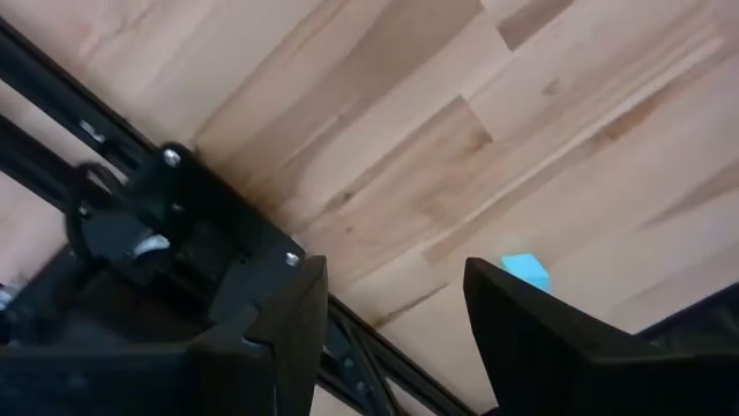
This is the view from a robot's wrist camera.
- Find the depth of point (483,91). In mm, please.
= 251
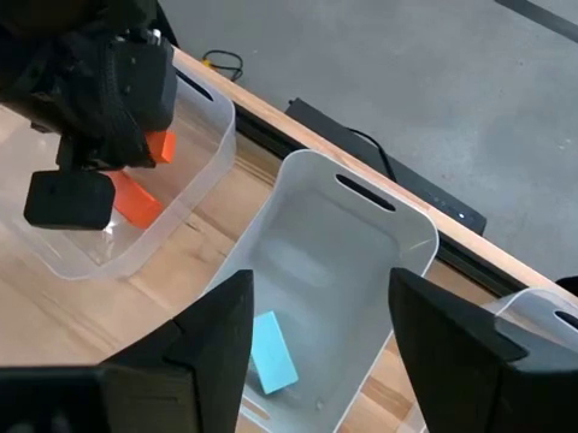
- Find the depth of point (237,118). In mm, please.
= 409
